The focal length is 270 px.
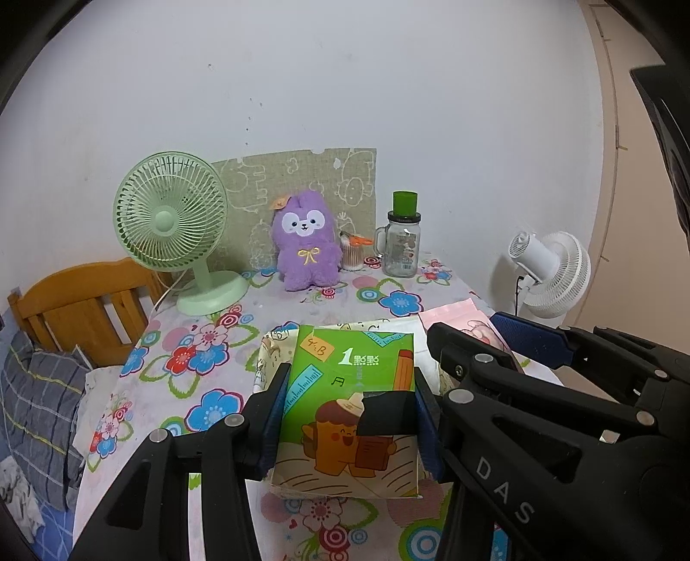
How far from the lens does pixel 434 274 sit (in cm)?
61.5

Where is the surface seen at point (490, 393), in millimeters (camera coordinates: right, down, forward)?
(45, 29, 72)

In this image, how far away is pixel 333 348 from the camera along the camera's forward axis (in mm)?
112

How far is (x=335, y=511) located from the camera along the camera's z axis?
19.9 centimetres

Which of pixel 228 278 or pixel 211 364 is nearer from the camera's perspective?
pixel 211 364

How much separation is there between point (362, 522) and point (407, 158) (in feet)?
2.361

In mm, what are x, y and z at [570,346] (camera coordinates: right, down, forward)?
(105, 21, 91)

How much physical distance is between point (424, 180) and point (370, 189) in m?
0.156

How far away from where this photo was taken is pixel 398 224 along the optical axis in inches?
21.40

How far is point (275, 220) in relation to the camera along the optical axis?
0.557m

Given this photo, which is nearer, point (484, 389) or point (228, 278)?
point (484, 389)

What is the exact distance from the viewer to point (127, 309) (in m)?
0.588

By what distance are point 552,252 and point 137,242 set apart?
3.415ft

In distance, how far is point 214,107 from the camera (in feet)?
1.416

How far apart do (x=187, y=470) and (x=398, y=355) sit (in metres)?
0.093

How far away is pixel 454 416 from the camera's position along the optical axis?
6.0 centimetres

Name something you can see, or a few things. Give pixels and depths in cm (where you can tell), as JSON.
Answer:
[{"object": "green-lidded glass jar", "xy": [402, 241]}, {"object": "striped pillow", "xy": [34, 406]}, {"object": "green fan", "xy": [172, 225], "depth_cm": 35.1}, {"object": "beige printed board", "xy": [301, 177], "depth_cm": 57.6}, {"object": "green tissue pack", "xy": [352, 406], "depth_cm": 9.3}, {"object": "purple plush", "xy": [304, 241], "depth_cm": 53.6}]
